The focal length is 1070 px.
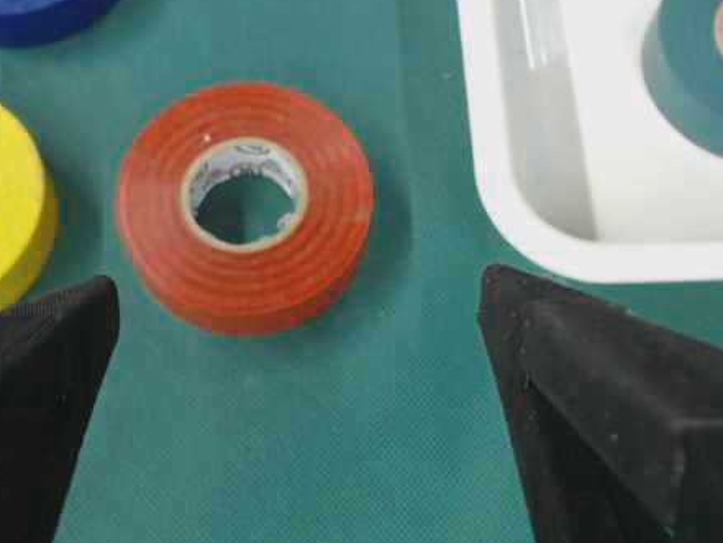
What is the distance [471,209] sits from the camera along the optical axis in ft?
1.064

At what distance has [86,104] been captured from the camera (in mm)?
334

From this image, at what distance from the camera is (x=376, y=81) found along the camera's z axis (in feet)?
1.117

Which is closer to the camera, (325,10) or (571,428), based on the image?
(571,428)

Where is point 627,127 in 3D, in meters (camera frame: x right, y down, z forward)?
(0.083, -0.045, 0.336)

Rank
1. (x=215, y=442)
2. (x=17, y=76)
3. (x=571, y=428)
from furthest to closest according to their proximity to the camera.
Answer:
(x=17, y=76) > (x=215, y=442) > (x=571, y=428)

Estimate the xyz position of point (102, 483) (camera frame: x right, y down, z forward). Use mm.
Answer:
(-71, 58, 289)

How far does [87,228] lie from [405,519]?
0.127 meters

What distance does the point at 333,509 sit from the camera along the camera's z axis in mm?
289

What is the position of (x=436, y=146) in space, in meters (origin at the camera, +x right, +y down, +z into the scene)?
(0.023, -0.039, 0.332)

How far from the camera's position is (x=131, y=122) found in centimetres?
33.2

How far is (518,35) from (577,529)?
0.250 meters

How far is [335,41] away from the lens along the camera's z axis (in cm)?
34.5

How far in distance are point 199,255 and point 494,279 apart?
162 mm

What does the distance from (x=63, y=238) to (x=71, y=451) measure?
0.627 ft

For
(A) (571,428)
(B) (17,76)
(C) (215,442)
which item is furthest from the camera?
(B) (17,76)

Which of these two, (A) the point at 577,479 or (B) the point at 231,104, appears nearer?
(A) the point at 577,479

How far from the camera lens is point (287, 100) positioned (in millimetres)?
315

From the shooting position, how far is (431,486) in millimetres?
292

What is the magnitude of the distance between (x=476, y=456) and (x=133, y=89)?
15.6cm

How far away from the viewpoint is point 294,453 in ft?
0.964

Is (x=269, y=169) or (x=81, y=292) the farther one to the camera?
(x=269, y=169)

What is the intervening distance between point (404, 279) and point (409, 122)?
5.3 centimetres
